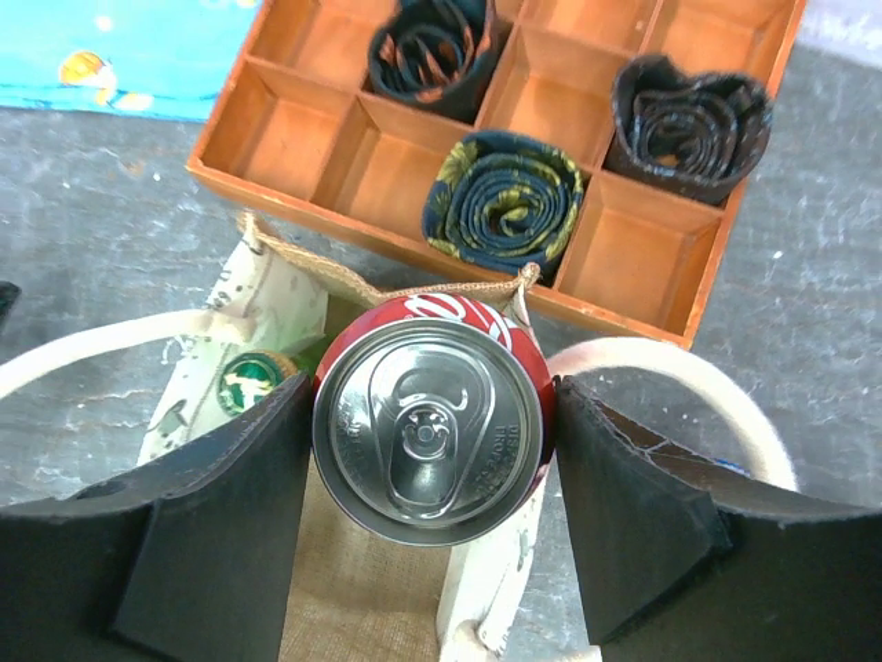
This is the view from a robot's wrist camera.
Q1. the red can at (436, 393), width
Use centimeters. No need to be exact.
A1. approximately 5 centimeters

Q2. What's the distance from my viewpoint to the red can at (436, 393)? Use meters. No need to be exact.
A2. approximately 0.12 meters

